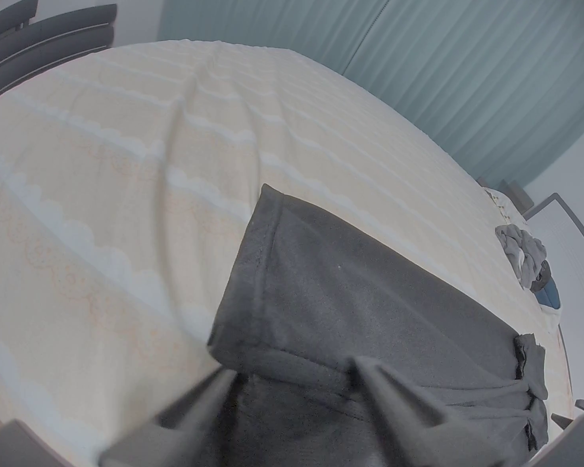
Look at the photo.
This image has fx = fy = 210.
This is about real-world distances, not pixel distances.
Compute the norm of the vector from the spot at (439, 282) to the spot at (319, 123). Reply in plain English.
My estimate is 10.4 in.
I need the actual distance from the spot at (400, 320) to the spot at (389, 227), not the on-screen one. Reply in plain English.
approx 3.9 in
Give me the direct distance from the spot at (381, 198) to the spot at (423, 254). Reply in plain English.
That's roughly 3.2 in.
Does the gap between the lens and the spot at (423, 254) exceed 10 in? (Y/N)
N
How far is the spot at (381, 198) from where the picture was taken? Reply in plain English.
I'd estimate 9.1 in.
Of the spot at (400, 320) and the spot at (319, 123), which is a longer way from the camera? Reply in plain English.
The spot at (319, 123), it's more distant.
